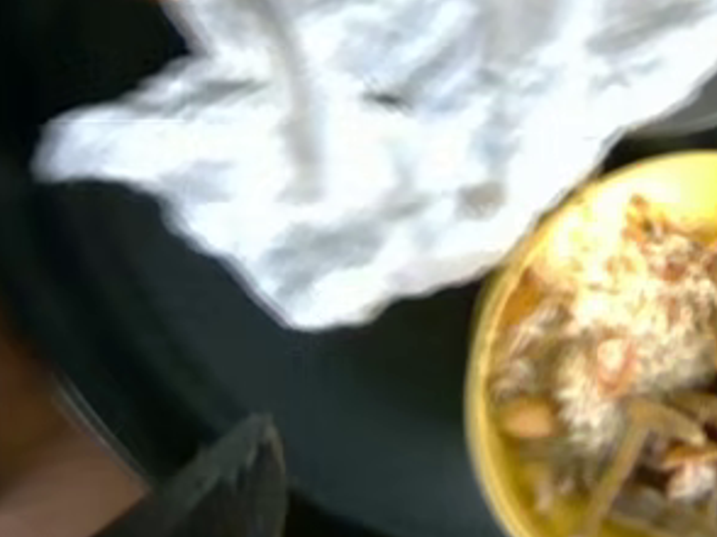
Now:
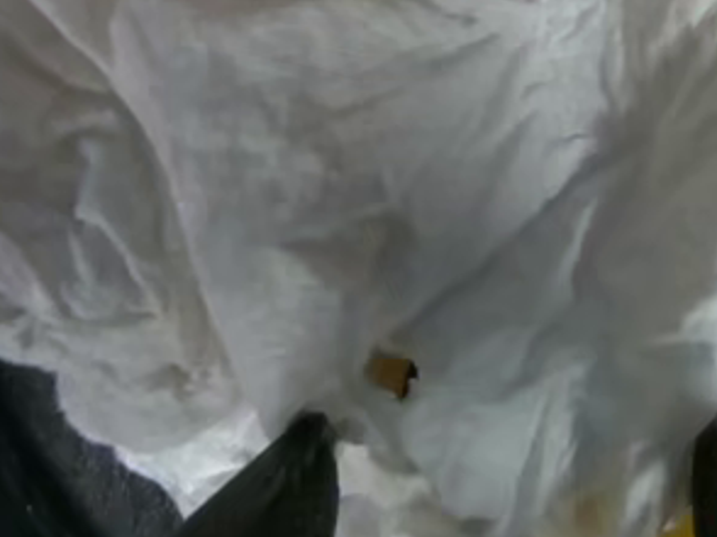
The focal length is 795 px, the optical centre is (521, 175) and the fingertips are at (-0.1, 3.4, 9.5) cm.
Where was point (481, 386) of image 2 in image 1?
[432, 104]
